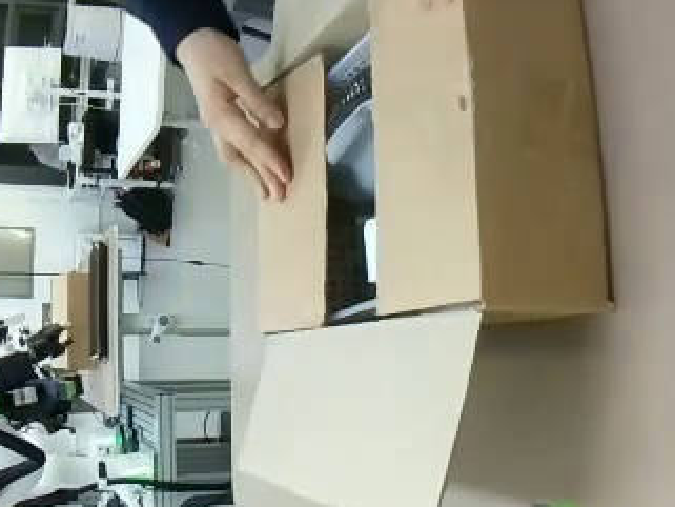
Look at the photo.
The distance from the camera to the spot at pixel (430, 203) is 43.5 cm.
Of the spot at pixel (343, 240) and the spot at pixel (535, 364), the more remote from the camera is the spot at pixel (343, 240).
The camera sees the spot at pixel (625, 184) at a depth of 44.2 cm.
From where the picture was taken, the spot at pixel (612, 3) is about 45.0 cm away.
